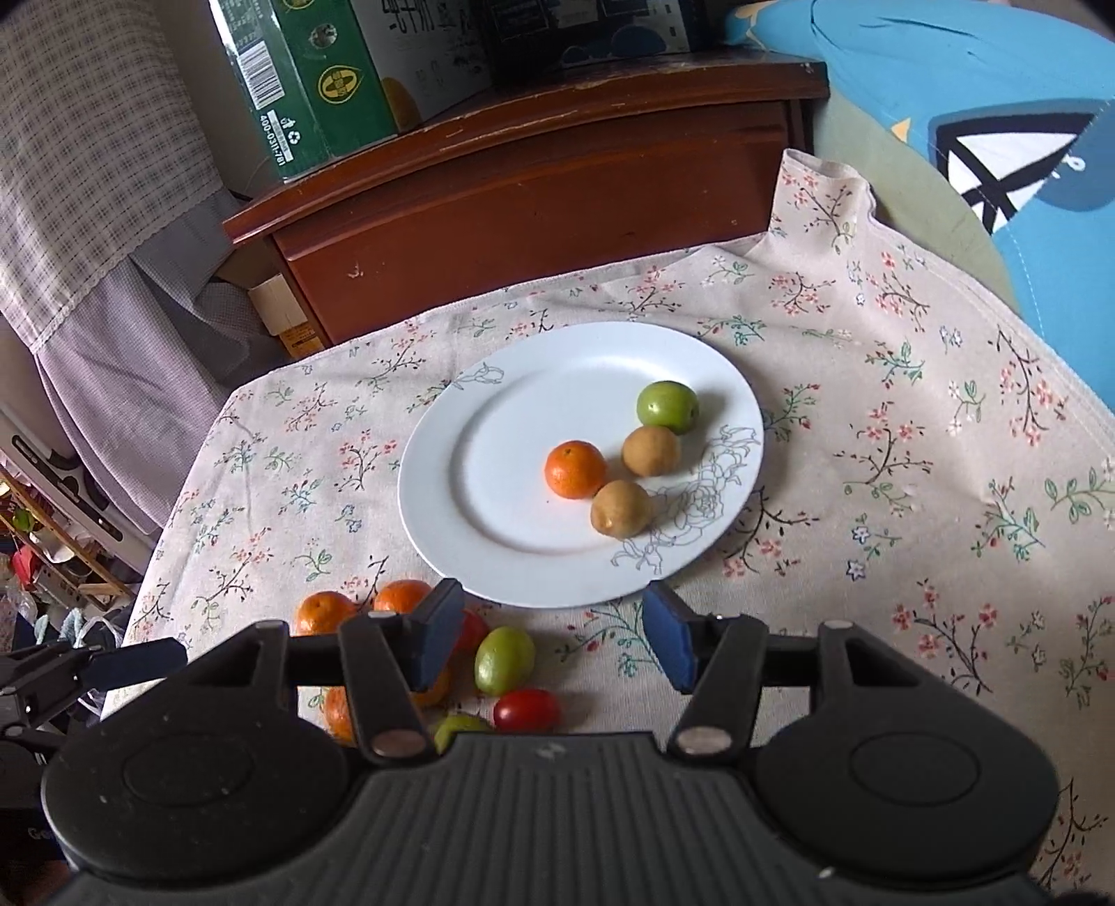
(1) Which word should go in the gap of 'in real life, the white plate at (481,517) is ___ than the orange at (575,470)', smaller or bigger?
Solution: Bigger
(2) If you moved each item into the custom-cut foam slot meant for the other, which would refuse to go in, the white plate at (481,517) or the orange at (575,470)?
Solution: The white plate
